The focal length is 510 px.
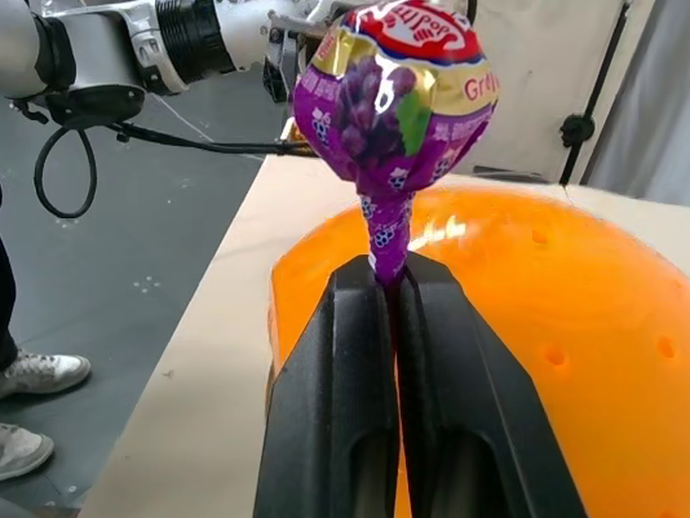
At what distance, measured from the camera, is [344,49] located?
72 mm

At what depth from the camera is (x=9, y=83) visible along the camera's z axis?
0.298 metres

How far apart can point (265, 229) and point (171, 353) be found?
0.550ft

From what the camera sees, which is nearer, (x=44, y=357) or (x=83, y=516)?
(x=83, y=516)

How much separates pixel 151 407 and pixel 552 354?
274 millimetres

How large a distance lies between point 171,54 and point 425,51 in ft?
1.019

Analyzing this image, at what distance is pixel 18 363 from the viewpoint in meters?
1.018

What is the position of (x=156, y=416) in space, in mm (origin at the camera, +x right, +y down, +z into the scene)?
(-115, 96, 317)

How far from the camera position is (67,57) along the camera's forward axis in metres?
0.311

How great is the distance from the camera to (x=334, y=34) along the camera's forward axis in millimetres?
75

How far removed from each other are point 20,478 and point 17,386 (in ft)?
0.591

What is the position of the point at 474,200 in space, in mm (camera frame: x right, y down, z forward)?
(39, -18, 151)

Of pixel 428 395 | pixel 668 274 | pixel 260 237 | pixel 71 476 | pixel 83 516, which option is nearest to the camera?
pixel 428 395

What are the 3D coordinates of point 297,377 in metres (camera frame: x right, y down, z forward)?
(-0.006, 0.015, 0.066)

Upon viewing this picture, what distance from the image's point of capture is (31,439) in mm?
931

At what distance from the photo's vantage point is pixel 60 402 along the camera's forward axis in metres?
1.040

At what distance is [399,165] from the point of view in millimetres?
69

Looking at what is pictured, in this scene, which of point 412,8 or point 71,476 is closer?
point 412,8

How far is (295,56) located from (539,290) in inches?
9.49

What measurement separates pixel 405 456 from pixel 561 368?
59mm

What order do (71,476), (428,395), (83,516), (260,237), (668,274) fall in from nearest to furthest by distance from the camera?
1. (428,395)
2. (668,274)
3. (83,516)
4. (260,237)
5. (71,476)

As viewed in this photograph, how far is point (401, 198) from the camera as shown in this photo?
0.243ft

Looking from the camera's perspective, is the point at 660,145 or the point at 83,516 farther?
the point at 660,145
